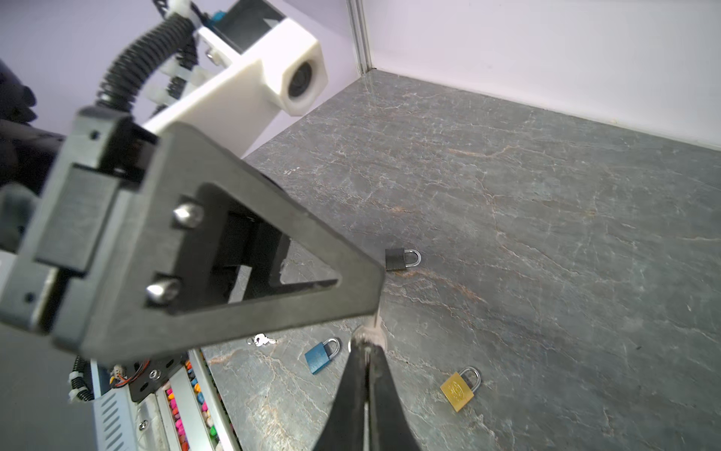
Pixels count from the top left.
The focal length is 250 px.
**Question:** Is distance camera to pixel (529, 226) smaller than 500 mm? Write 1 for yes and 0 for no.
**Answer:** 1

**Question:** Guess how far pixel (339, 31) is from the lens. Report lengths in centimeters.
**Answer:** roughly 72.8 cm

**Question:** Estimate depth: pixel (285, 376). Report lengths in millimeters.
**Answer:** roughly 309 mm

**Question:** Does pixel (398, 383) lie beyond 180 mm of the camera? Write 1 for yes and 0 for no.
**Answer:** 1

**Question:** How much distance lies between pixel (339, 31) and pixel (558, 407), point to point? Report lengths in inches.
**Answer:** roughly 34.1 in

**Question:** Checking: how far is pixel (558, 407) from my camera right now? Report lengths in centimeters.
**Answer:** roughly 24.3 cm

